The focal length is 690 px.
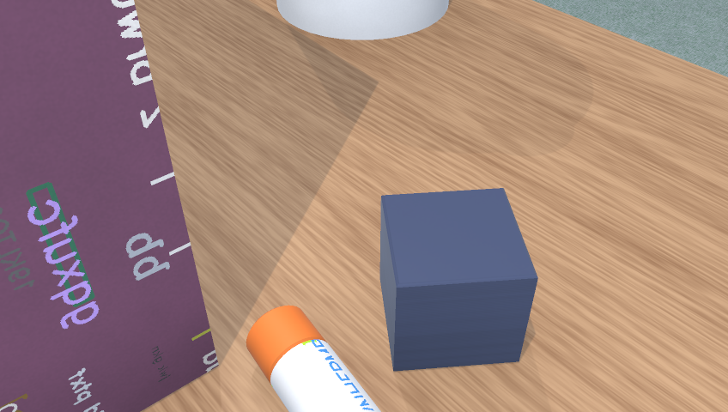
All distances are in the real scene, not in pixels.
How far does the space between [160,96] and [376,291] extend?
139mm

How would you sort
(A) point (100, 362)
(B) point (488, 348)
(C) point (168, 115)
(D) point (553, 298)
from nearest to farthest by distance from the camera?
(A) point (100, 362) < (B) point (488, 348) < (D) point (553, 298) < (C) point (168, 115)

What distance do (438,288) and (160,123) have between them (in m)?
0.072

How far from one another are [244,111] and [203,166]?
0.037 meters

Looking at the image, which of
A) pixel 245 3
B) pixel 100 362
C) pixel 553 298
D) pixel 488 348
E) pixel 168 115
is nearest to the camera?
pixel 100 362

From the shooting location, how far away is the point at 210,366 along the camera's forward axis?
0.592 ft

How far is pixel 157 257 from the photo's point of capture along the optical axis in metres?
0.149

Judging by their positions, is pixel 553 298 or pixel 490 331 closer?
pixel 490 331

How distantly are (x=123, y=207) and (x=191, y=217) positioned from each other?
9.2 centimetres

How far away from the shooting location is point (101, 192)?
5.20 inches

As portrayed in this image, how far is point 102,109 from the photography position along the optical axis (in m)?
0.123

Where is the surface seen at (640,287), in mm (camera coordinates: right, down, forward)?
(81, 24, 204)

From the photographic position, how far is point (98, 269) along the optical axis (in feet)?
0.463

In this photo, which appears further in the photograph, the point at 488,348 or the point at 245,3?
the point at 245,3

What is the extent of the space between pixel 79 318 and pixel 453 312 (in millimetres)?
84

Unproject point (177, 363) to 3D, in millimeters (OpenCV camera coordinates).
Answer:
(-46, 39, 171)

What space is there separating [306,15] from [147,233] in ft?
0.670

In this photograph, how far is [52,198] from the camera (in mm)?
126

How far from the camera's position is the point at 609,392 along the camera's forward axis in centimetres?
17.6

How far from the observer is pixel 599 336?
0.190 meters

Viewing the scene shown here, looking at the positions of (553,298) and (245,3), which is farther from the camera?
(245,3)

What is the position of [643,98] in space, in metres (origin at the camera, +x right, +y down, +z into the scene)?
(0.114, -0.044, 0.283)

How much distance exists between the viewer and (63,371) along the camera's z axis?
149 mm
